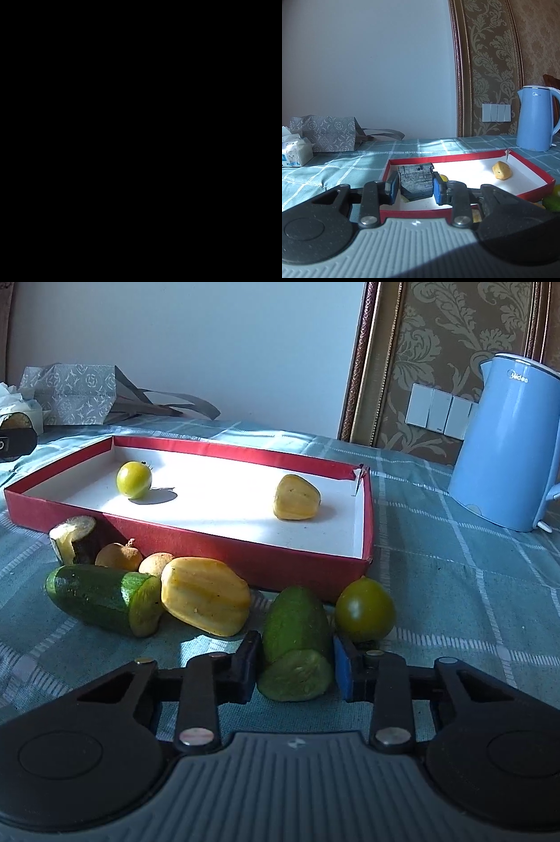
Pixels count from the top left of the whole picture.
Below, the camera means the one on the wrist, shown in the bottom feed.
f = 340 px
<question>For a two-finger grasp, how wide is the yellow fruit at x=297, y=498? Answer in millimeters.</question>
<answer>About 42 mm.</answer>
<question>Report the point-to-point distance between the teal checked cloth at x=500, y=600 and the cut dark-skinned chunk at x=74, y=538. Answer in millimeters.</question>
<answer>About 322 mm.</answer>
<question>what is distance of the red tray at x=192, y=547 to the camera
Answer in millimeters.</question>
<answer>About 197 mm.</answer>
